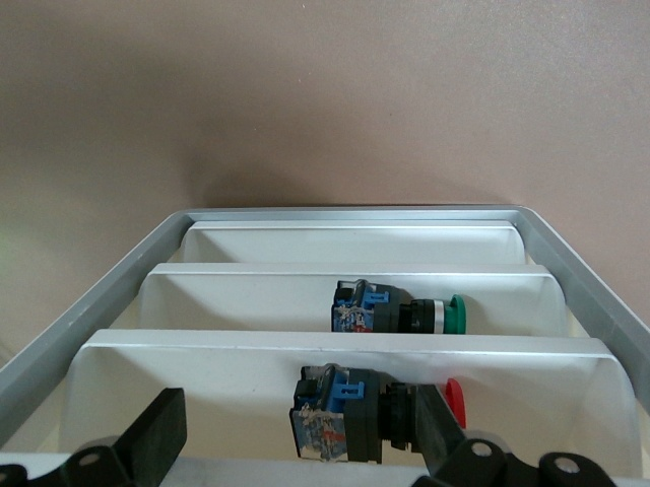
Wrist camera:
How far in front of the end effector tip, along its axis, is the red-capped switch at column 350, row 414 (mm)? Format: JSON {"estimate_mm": 9}
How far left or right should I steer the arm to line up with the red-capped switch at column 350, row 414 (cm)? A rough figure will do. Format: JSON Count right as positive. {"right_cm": 2}
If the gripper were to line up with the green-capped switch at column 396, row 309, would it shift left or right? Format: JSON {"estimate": "right"}
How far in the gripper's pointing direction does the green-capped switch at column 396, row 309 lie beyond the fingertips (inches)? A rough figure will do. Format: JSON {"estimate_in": 3}
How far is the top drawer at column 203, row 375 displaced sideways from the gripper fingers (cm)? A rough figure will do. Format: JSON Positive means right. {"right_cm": -5}
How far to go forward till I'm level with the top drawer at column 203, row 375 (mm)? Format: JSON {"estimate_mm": 36}
